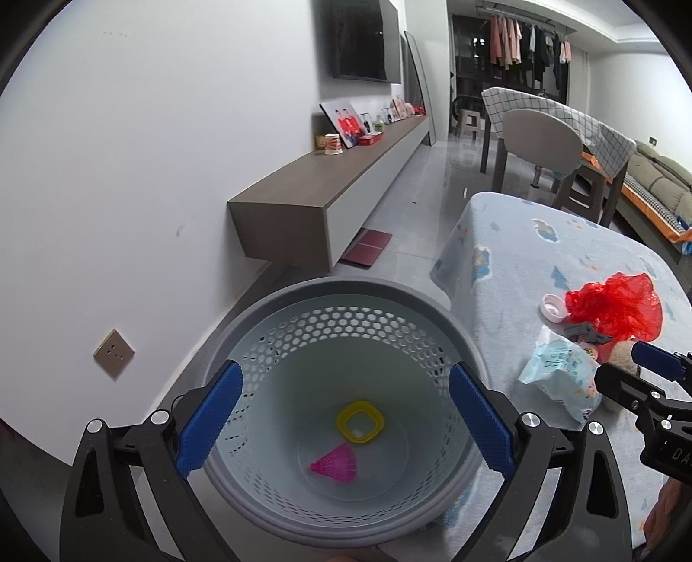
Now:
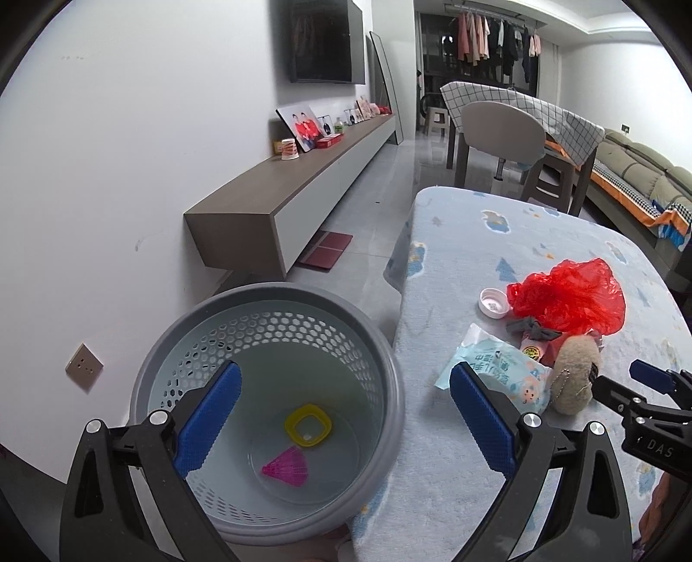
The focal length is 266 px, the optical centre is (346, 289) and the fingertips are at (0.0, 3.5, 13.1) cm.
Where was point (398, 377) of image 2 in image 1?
[487, 373]
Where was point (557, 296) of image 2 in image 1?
[609, 304]
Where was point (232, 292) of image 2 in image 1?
[305, 284]
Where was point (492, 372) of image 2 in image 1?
[566, 368]
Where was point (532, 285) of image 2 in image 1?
[589, 294]
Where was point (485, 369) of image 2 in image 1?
[561, 366]
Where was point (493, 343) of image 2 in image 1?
[564, 343]
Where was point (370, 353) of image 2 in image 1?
[456, 349]
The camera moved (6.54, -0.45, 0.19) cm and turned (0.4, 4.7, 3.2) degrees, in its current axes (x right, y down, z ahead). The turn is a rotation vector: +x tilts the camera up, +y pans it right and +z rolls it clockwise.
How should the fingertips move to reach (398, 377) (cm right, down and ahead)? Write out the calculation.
Match in image 1: (487, 373)
Lens distortion: too large to triangulate
Estimated depth ~ 20.6 cm
Right of the camera ~ 4.2 cm
Down from the camera ~ 7.2 cm
From the fingertips = (right, down, depth) - fingertips = (4.2, 7.2, 20.6) - (0.0, 3.5, 13.1) = (4.2, 3.7, 7.5) cm
If I closed now, would that point be between the fingertips? no
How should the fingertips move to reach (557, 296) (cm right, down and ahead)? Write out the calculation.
Match in image 1: (609, 304)
Lens distortion: too large to triangulate
Estimated depth ~ 20.7 cm
Right of the camera ~ 21.3 cm
Down from the camera ~ 0.7 cm
From the fingertips = (right, down, depth) - fingertips = (21.3, 0.7, 20.7) - (0.0, 3.5, 13.1) = (21.3, -2.8, 7.6) cm
If I closed now, would that point be between the fingertips? no
